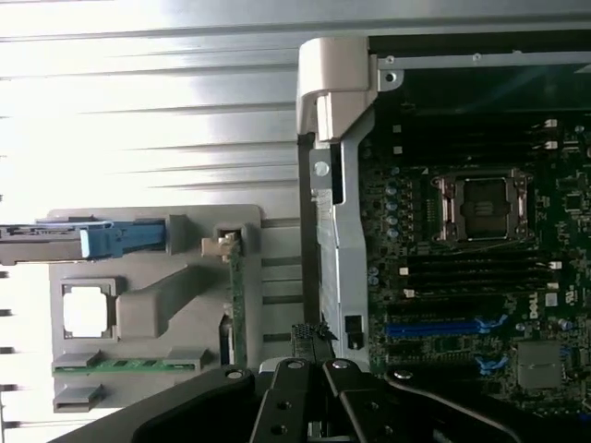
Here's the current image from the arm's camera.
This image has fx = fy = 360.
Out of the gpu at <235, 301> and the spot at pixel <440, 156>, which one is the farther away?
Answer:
the spot at pixel <440, 156>
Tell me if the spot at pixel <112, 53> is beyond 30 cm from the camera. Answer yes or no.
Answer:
yes
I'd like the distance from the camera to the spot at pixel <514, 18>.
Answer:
around 36.2 cm
